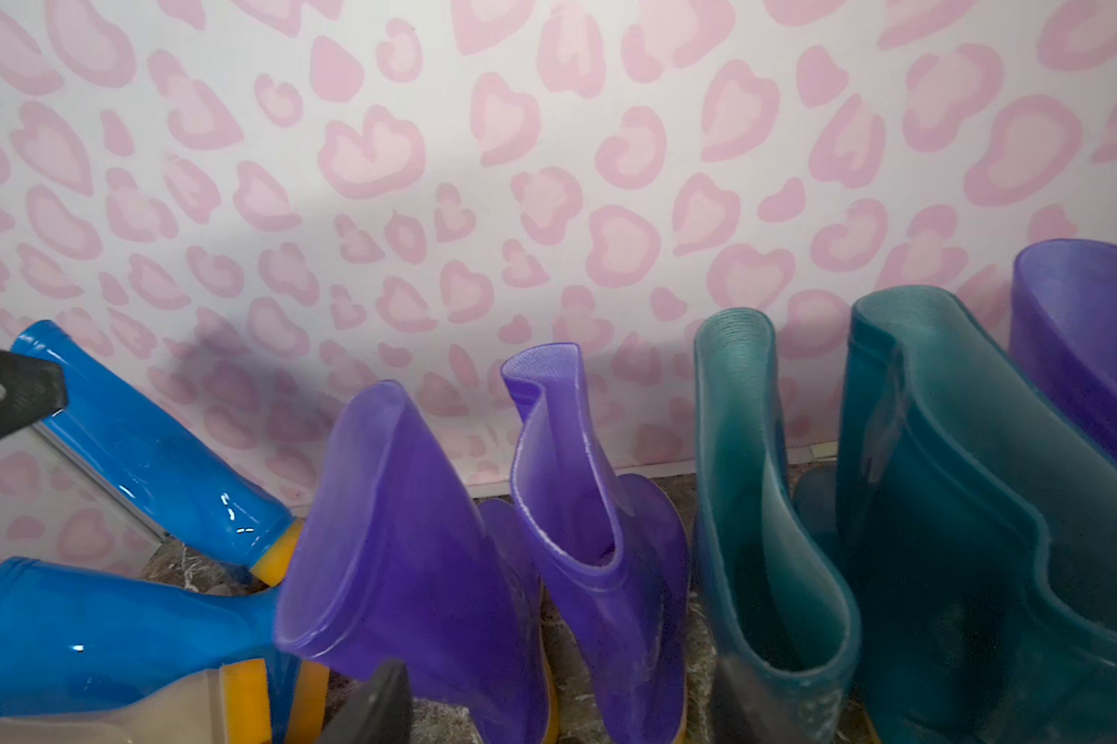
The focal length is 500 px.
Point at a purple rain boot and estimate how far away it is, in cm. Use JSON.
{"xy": [603, 578], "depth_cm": 18.6}
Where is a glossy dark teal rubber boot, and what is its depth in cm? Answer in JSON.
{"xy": [1050, 609], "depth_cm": 13.6}
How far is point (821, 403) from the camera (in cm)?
52.4
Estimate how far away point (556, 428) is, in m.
0.257
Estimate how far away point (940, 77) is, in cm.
35.1
